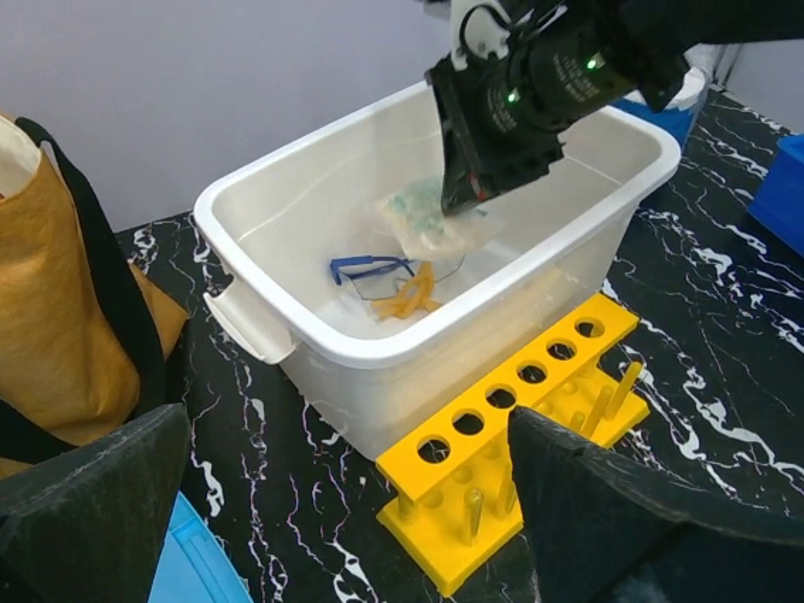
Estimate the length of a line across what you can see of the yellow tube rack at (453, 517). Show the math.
Physical size: about 24.3 cm
Opposite edges: (399, 541), (637, 322)
Size in the image = sqrt((637 - 399)^2 + (541 - 322)^2) = 323 px
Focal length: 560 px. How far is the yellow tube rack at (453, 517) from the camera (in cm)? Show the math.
Depth = focal length * physical size / size in the image = 560 * 24.3 / 323 = 42.1 cm
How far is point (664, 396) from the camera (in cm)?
47.6
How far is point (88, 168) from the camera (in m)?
0.638
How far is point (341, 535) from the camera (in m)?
0.425
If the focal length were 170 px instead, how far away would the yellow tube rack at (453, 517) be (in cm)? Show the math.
Depth = focal length * physical size / size in the image = 170 * 24.3 / 323 = 12.8 cm
